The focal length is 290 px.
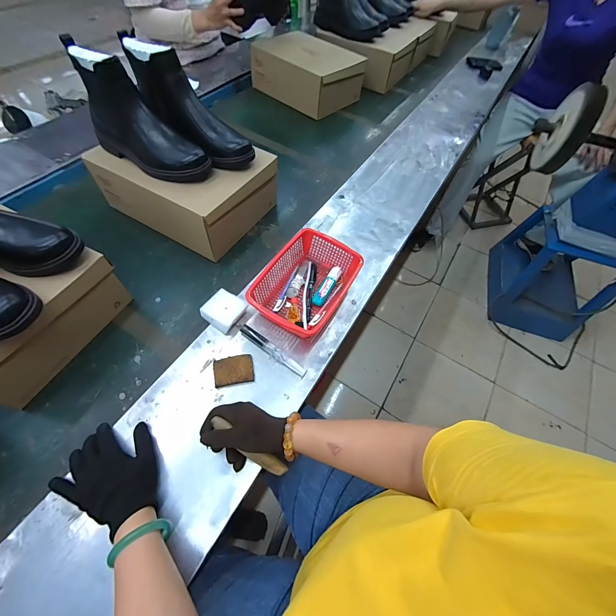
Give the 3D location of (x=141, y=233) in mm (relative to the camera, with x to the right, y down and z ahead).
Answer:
(-393, -175, 689)

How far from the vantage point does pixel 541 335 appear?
1.484 metres

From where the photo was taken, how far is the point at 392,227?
2.471ft

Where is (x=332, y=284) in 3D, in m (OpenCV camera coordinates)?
(0.051, -0.049, 0.614)

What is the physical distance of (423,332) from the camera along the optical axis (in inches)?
58.22

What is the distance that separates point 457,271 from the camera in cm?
167.3

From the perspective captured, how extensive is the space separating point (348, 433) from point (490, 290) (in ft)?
5.138

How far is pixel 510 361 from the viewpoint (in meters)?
1.428

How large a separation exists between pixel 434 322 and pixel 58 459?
1496mm

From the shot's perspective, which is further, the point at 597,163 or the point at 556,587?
the point at 597,163

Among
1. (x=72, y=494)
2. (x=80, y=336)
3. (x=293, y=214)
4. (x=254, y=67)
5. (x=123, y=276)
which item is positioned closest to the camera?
(x=72, y=494)

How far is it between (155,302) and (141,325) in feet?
0.181

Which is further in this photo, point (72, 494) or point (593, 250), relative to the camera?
point (593, 250)

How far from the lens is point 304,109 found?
1.030 metres

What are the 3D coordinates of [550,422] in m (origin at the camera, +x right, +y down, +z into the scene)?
(1.055, 0.498, 1.270)

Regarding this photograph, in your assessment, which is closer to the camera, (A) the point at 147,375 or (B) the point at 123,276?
(A) the point at 147,375

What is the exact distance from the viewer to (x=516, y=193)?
1907 mm

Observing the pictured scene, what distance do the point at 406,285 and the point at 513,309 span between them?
1.759 ft

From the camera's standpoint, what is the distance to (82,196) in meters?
0.746

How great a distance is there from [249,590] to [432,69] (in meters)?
1.845

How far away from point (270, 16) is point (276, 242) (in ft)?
3.141

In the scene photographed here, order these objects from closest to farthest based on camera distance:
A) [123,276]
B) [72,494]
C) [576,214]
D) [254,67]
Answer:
[72,494] < [123,276] < [254,67] < [576,214]

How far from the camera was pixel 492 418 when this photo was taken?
4.161ft
